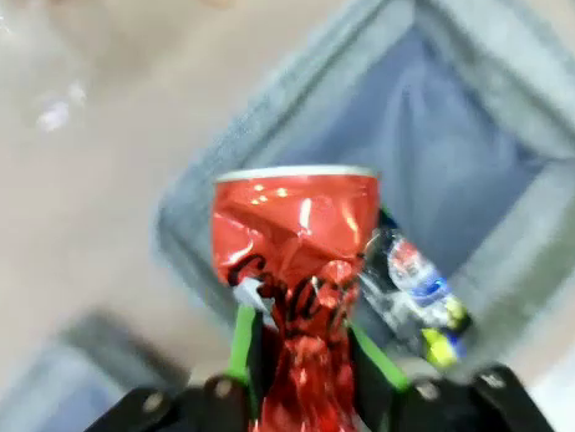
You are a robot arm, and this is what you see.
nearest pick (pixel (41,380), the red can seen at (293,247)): The red can seen at (293,247).
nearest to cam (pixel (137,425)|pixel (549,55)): Pixel (137,425).
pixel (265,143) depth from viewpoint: 31.4 centimeters.
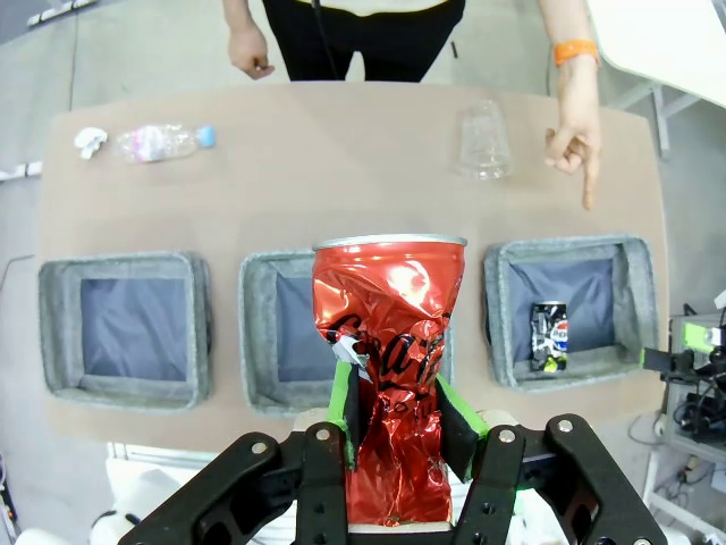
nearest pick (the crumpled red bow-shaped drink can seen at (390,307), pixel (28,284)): The crumpled red bow-shaped drink can seen at (390,307).
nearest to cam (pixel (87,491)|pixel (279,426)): Pixel (279,426).
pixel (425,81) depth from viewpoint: 160.7 centimeters.
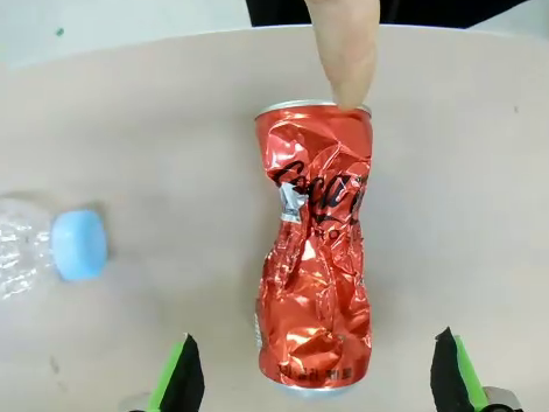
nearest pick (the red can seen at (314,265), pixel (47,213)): The red can seen at (314,265).
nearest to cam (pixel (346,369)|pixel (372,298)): Pixel (346,369).
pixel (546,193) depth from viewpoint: 21.7 centimeters.
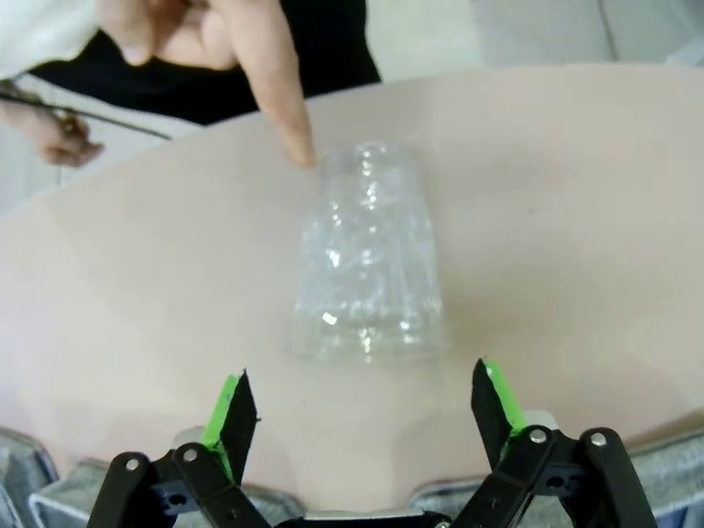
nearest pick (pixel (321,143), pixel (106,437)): Pixel (321,143).
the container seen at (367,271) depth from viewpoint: 25.6 centimeters.
